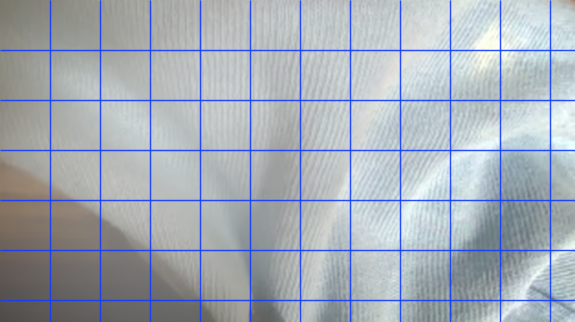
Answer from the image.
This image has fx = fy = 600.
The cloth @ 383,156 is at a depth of 114 millimetres.
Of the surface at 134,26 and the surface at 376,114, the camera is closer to the surface at 134,26.
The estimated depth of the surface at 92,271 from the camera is 105 millimetres.
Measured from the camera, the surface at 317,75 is 102 millimetres away.
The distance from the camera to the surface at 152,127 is 98 millimetres.
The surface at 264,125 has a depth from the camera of 103 millimetres.
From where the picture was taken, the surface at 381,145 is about 113 millimetres away.
